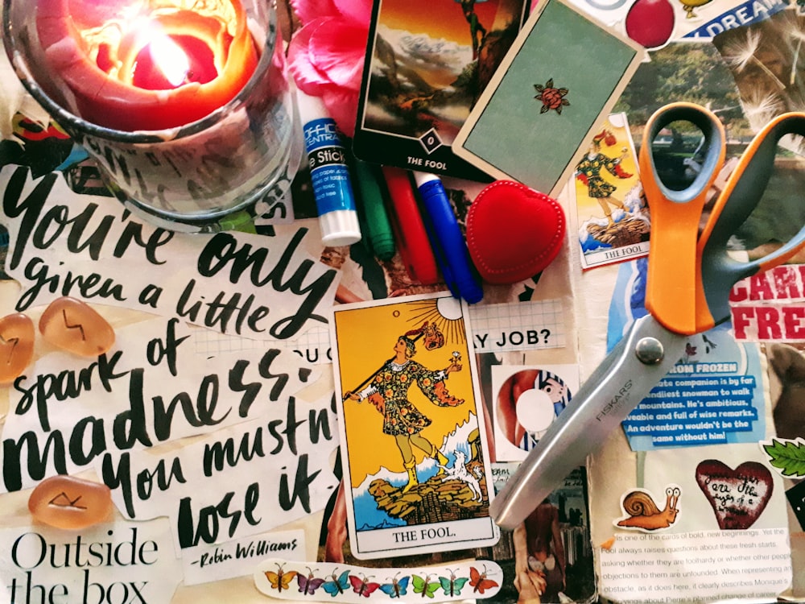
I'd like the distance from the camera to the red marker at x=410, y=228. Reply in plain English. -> The red marker at x=410, y=228 sits 42.9 centimetres from the camera.
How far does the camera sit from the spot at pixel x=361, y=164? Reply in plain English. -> The spot at pixel x=361, y=164 sits 43.5 centimetres from the camera.
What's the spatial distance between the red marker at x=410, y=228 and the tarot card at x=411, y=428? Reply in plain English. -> Measured in 3D, the distance from the red marker at x=410, y=228 to the tarot card at x=411, y=428 is 9.3 centimetres.
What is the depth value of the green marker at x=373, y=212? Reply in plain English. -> The camera is separated from the green marker at x=373, y=212 by 43.1 centimetres.
